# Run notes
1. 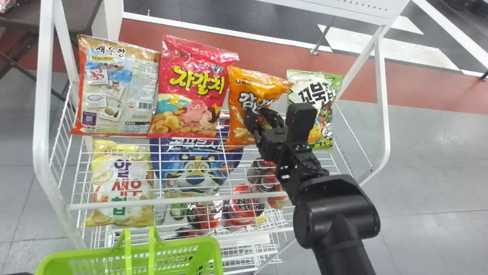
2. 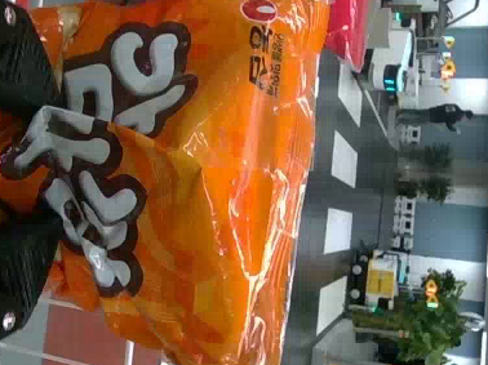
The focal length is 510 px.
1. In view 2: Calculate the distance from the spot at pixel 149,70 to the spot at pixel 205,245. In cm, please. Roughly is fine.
6cm
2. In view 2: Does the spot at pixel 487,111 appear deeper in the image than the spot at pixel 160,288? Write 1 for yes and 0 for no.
1
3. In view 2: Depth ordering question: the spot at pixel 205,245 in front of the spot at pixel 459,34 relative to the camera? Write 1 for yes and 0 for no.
1
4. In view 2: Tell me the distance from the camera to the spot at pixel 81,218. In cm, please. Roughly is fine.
15cm
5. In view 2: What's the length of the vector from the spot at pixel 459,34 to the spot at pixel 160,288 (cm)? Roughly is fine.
785cm
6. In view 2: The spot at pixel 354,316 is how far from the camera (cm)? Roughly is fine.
610cm
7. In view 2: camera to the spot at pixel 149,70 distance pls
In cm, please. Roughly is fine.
15cm
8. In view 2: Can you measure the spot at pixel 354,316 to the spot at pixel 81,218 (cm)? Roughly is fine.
631cm
